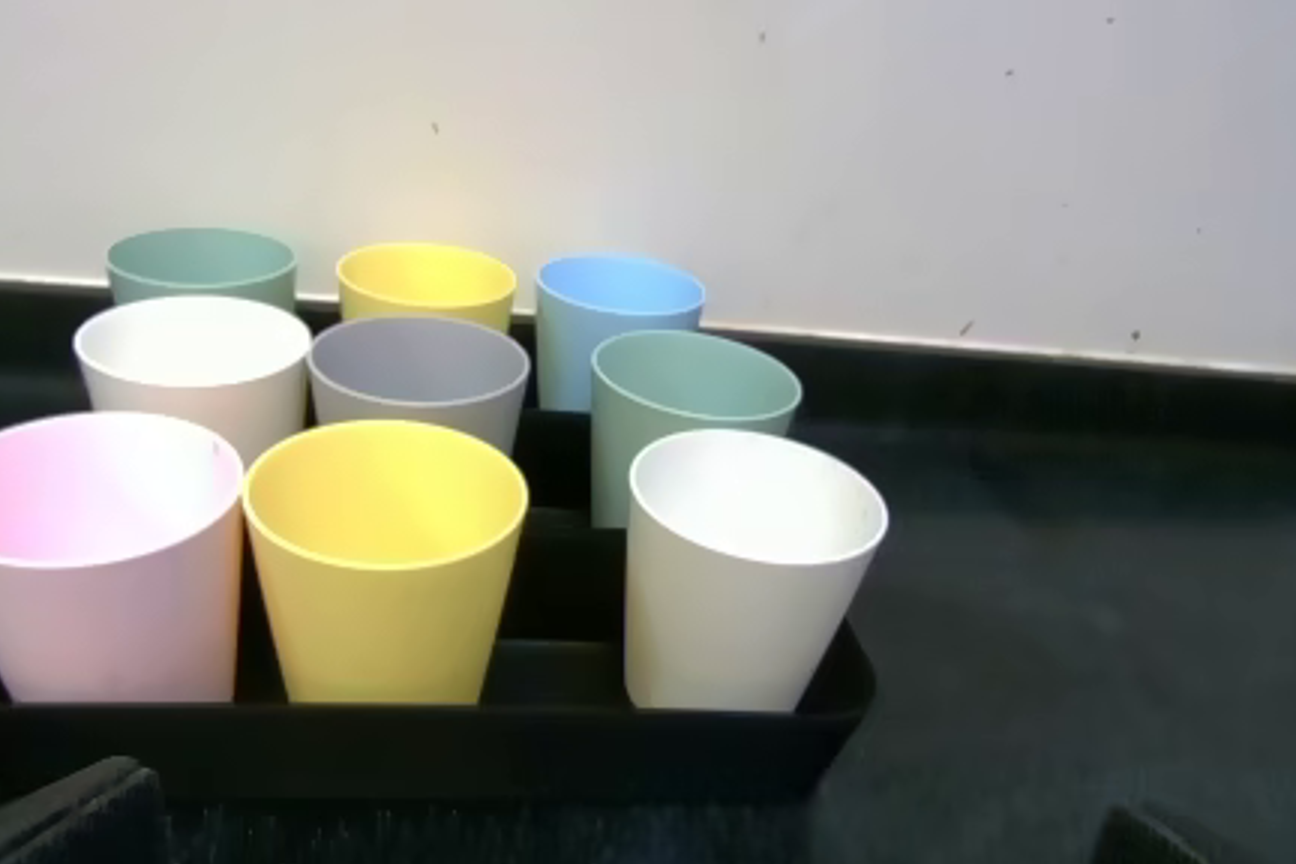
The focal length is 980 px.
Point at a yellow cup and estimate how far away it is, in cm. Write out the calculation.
Location: (388, 499)
Edge pixels: (381, 699), (386, 420)
Apparent size = √((386 - 381)² + (699 - 420)²) = 279 px
Physical size ≈ 8.1 cm
Depth = focal length × physical size / apparent size = 980 × 8.1 / 279 = 28.5 cm
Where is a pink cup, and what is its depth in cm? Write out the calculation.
Location: (79, 508)
Edge pixels: (81, 415), (81, 700)
Apparent size = 700 - 415 = 285 px
Physical size ≈ 7.8 cm
Depth = focal length × physical size / apparent size = 980 × 7.8 / 285 = 26.8 cm
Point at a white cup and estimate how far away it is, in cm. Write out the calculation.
Location: (760, 520)
Edge pixels: (753, 710), (759, 434)
Apparent size = √((759 - 753)² + (710 - 434)²) = 276 px
Physical size ≈ 8.5 cm
Depth = focal length × physical size / apparent size = 980 × 8.5 / 276 = 30.2 cm
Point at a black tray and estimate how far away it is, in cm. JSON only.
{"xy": [553, 739], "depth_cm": 26.2}
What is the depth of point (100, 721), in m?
0.243
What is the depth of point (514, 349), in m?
0.339
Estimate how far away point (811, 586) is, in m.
0.252
